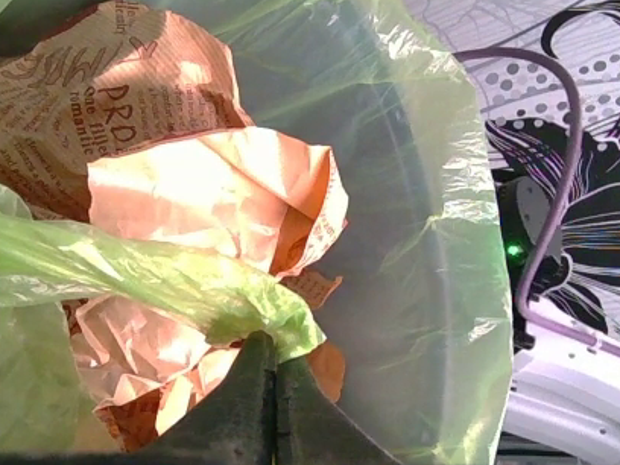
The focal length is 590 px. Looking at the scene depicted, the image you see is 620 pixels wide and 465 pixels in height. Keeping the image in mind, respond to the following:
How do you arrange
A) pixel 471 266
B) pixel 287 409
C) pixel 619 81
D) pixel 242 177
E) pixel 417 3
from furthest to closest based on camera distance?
pixel 417 3 → pixel 619 81 → pixel 471 266 → pixel 242 177 → pixel 287 409

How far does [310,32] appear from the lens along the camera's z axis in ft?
0.632

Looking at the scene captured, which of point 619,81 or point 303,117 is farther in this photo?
point 619,81

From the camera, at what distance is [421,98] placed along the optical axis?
205 mm

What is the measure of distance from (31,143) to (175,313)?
6.0 centimetres

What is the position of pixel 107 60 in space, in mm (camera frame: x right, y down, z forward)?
(-53, -45, 156)

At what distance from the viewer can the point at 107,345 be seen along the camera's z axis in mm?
130

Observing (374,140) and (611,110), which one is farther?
(611,110)

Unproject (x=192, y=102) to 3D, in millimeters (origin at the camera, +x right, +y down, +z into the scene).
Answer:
(-31, -34, 158)

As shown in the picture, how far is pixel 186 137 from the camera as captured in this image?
13.4 centimetres

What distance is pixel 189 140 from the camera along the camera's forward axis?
13.5 centimetres

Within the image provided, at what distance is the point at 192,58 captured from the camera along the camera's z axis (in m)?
0.160

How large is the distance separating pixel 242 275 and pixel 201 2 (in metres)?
0.098

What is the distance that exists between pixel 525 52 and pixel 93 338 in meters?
0.764

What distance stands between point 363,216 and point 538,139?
640mm

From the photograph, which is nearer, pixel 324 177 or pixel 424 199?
pixel 324 177

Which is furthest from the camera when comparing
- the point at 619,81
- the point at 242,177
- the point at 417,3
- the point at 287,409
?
the point at 417,3

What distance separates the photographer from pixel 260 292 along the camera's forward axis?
0.132 m

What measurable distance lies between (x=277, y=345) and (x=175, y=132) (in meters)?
0.063

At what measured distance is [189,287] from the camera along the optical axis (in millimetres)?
123

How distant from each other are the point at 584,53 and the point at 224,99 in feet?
2.310

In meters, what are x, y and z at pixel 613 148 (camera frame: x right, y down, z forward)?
(0.371, -0.102, 0.747)

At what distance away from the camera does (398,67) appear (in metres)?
0.199
